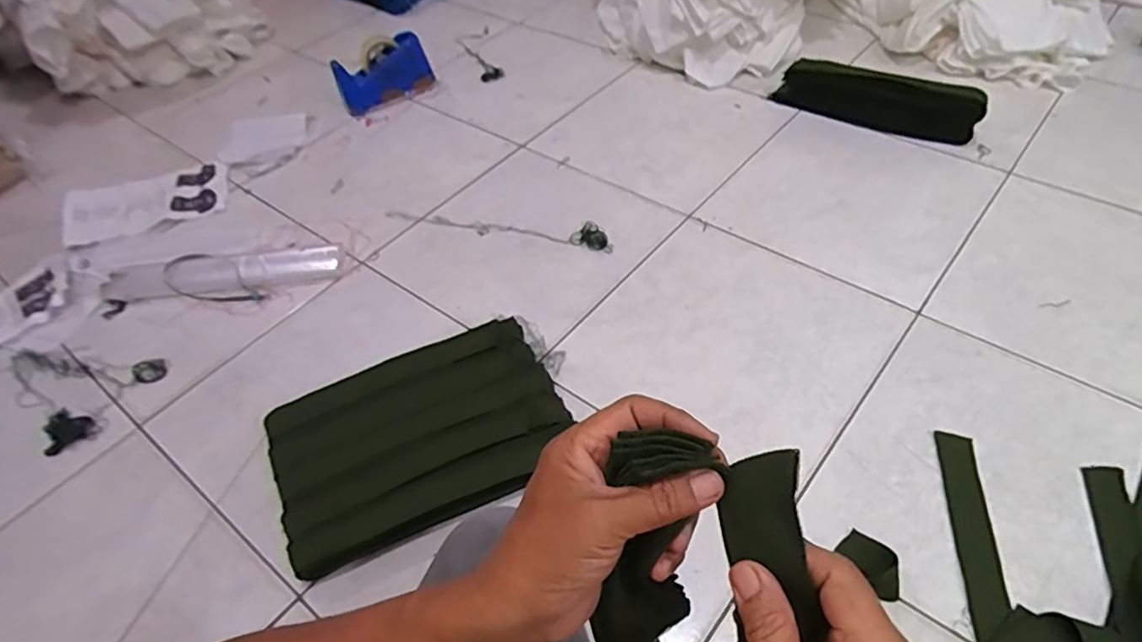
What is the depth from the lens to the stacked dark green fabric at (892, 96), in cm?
112.2
